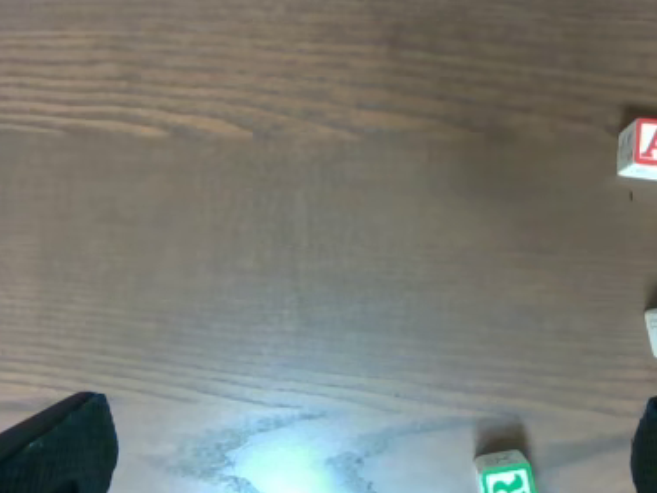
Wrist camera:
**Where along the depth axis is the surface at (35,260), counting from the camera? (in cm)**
40.7 centimetres, roughly.

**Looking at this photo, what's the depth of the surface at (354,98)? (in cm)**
It's 38.9 centimetres away.

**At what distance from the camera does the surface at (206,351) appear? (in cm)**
Close to 38.4 centimetres.

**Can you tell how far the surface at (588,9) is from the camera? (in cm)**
Its depth is about 37.4 centimetres.

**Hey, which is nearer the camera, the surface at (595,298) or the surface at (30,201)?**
The surface at (595,298).

